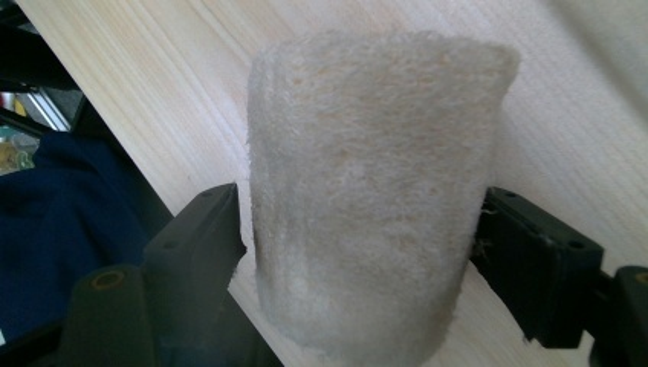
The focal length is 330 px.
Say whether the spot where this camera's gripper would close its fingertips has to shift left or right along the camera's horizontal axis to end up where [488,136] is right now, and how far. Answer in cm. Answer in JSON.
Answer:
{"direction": "right", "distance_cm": 2.2}

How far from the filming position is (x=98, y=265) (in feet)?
0.777

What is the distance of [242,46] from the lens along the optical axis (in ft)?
0.450

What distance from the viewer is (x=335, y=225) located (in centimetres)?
6.6

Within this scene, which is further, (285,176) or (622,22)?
(622,22)

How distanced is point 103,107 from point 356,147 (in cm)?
17.0

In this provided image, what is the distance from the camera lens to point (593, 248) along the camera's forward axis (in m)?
0.063

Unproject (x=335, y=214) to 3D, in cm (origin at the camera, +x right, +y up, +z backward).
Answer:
(0.2, -0.6, -6.5)

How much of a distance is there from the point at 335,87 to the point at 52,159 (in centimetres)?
33.4

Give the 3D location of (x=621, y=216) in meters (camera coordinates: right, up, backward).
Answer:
(0.091, -0.010, -0.101)

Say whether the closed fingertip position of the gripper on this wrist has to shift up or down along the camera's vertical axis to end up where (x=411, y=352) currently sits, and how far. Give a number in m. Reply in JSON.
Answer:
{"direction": "down", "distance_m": 0.034}

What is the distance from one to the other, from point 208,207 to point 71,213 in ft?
0.765

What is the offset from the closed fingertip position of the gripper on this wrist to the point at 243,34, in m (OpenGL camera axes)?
(-0.041, 0.067, -0.023)

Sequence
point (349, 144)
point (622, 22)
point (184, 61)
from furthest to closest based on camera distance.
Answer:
point (184, 61) > point (622, 22) > point (349, 144)

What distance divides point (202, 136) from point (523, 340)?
6.07 inches

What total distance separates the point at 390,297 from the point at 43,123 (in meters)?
1.583

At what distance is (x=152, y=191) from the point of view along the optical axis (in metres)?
0.251

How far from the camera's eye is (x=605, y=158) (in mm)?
99

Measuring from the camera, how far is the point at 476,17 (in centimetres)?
10.4

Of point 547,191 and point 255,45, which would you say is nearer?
point 547,191

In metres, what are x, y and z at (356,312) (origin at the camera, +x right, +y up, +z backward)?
(0.007, -0.029, -0.073)

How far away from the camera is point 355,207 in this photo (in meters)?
0.064

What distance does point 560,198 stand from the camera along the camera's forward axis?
10.6cm

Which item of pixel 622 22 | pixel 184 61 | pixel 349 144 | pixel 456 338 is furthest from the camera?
pixel 184 61

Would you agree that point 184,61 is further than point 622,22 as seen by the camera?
Yes

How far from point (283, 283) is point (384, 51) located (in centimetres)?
5.3

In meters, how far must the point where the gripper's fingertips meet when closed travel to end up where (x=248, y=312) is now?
0.092
